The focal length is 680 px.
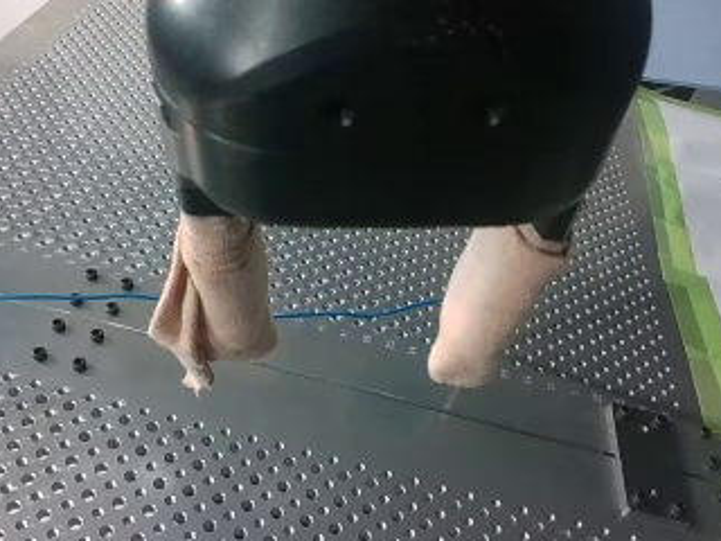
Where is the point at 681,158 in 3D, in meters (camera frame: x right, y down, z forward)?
(0.424, -0.147, 0.941)

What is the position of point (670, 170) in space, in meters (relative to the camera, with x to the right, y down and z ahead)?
(0.396, -0.128, 0.911)

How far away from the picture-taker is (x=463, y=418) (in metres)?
0.54

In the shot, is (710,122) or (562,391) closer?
(562,391)

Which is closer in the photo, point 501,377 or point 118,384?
point 118,384

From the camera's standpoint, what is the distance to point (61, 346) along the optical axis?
50.5cm

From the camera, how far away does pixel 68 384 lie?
482 millimetres

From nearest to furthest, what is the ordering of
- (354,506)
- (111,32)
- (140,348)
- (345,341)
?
(354,506) < (140,348) < (345,341) < (111,32)

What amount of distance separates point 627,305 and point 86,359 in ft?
1.65

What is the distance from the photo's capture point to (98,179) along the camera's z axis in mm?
657

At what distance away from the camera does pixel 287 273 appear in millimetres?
617

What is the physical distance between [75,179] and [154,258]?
132 millimetres

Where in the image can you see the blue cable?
[5,298]

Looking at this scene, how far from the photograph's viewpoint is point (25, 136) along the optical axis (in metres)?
0.68

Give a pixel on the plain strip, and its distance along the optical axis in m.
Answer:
(377, 395), 0.537 m

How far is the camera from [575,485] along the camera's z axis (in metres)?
0.52

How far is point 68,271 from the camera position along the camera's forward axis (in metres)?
0.56

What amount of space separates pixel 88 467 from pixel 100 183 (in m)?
0.31

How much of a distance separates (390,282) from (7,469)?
35.2cm

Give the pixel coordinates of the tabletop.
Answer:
(5, 474)
